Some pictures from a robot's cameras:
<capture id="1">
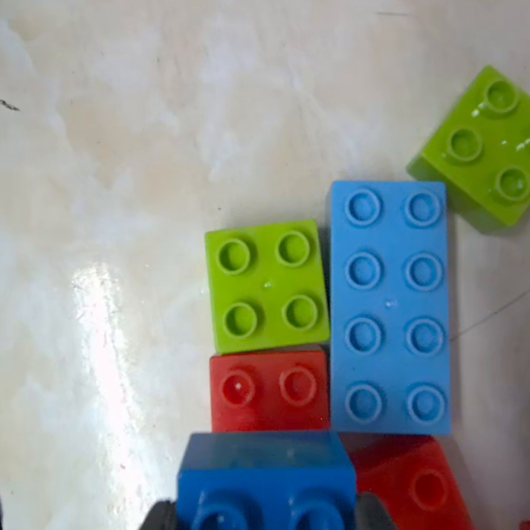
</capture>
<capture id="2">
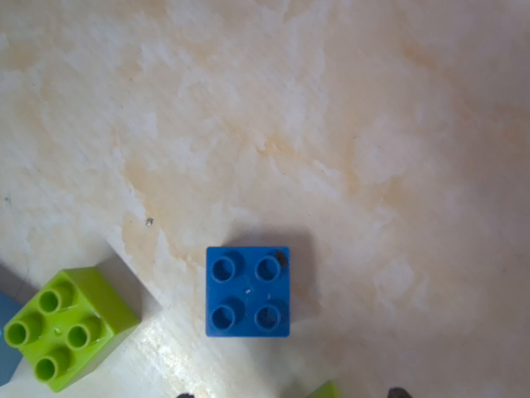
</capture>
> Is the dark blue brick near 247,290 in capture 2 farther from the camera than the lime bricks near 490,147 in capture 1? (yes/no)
No.
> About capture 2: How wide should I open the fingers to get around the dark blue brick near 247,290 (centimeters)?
3.1 cm.
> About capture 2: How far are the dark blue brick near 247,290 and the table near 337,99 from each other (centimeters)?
8.7 cm.
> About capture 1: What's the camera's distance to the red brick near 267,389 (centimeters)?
13.4 cm.
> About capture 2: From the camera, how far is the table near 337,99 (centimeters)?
13.2 cm.
